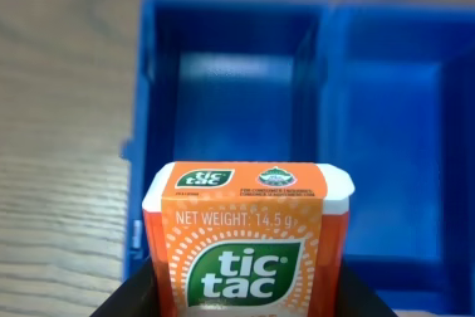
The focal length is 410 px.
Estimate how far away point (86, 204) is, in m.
0.284
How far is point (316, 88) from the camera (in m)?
0.214
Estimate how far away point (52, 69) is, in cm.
29.7
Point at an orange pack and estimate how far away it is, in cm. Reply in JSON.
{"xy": [245, 219], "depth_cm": 6.7}
